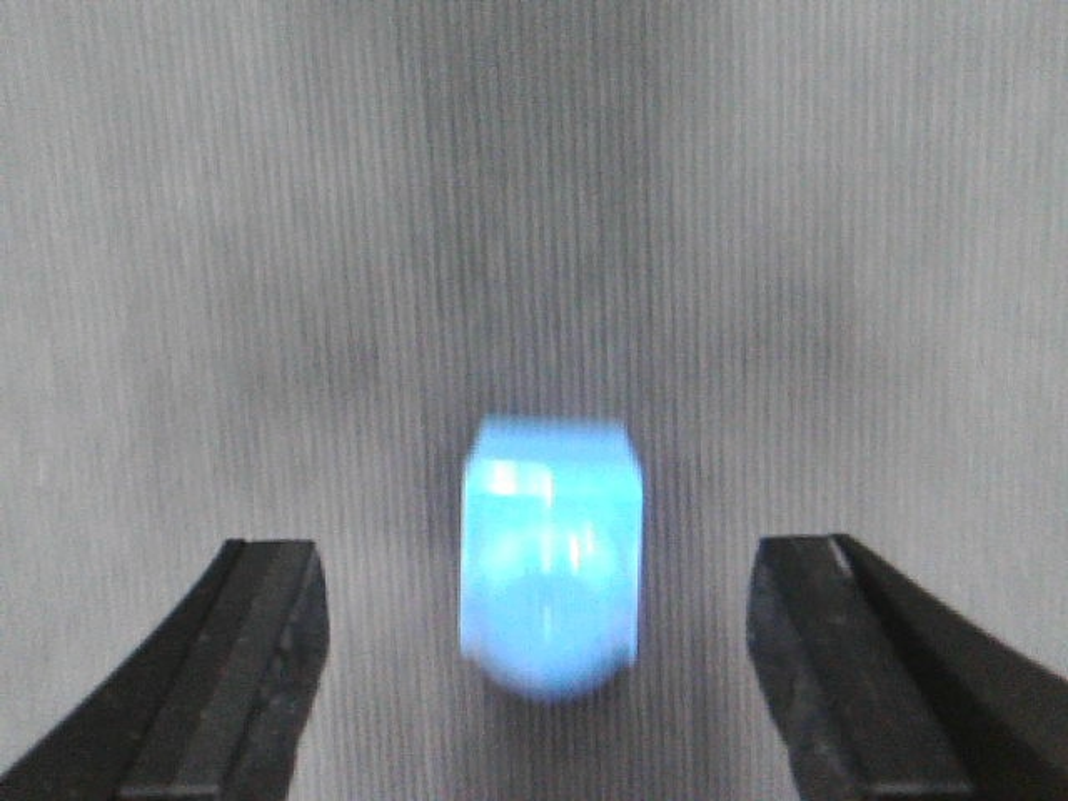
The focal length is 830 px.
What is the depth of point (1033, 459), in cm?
17.3
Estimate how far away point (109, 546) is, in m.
0.187
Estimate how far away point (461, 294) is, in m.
0.174
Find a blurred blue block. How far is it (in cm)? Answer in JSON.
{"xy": [551, 568], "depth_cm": 13.8}
